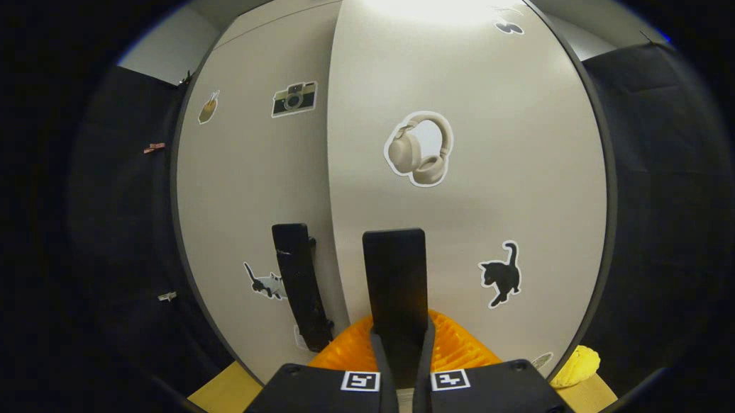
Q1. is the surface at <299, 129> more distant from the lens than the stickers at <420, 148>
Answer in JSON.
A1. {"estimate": true}

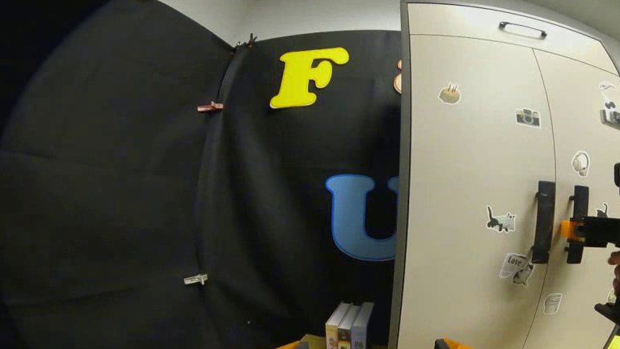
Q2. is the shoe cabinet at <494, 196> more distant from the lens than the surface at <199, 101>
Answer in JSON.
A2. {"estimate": false}

